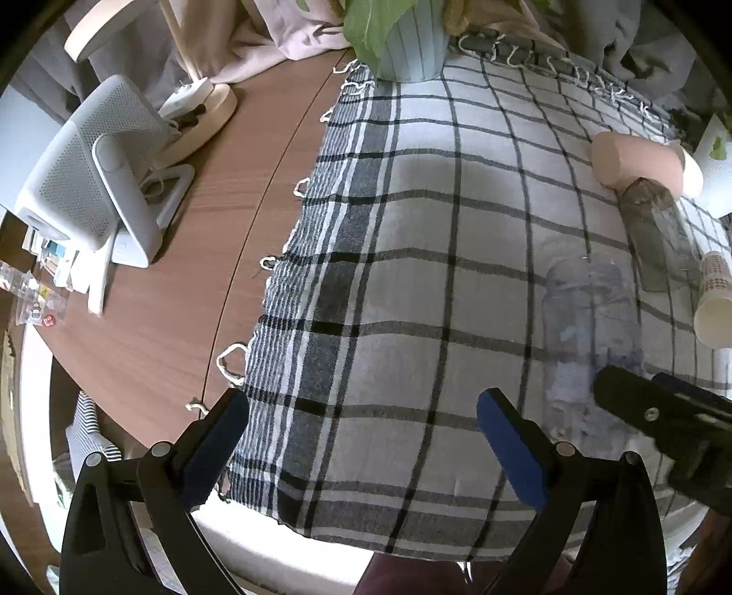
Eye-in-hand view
Of the spot at column 327, row 498 and the spot at column 450, row 83, which is a longer way from the camera? Answer: spot at column 450, row 83
What's the distance to the spot at column 563, row 135 from the camera position, in cm? Answer: 20.7
In this image, is the spot at column 341, row 200 over 8.9 centimetres away from the camera? Return a boolean. Answer: true
Say whether the spot at column 504, row 190 is located less than 10 centimetres from the camera that shot this. Return a boolean. Answer: false
Which has the lower depth value, the spot at column 600, row 263 or the spot at column 506, row 512? Answer: spot at column 506, row 512
Can you measure the spot at column 600, row 263 to the spot at column 341, row 200, in cm? Answer: 22.1
